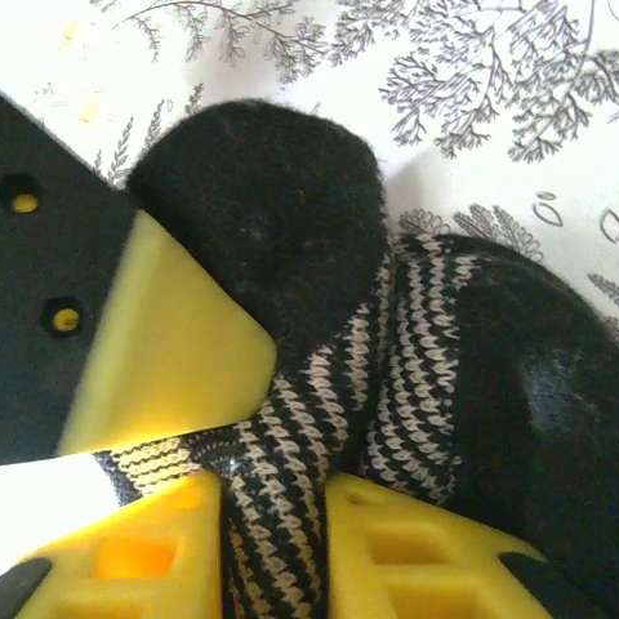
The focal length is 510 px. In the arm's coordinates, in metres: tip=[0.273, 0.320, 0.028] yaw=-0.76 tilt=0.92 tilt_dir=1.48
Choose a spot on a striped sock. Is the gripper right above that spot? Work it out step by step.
Striped sock: at (471, 387)
Going straight down, the gripper lands at: (335, 489)
Gap right in the picture ~ 0.038 m
Gap up in the picture ~ 0.018 m
Picture right, in the arm's axes = (cos(yaw), sin(yaw)) = (cos(-0.76), sin(-0.76)) = (0.725, -0.689)
Picture up, in the arm's axes = (-sin(yaw), cos(yaw)) = (0.689, 0.725)
Move = gap right * picture right + gap up * picture up = 0.038 * (0.725, -0.689) + 0.018 * (0.689, 0.725) = (0.040, -0.013) m
Target = tip + move = (0.273, 0.320) + (0.040, -0.013) = (0.313, 0.307) m
Distance to move = sqrt(0.040**2 + (-0.013)**2) = 0.042 m
Lined up (within 0.02 m)? 0.042 >= 0.02, so no
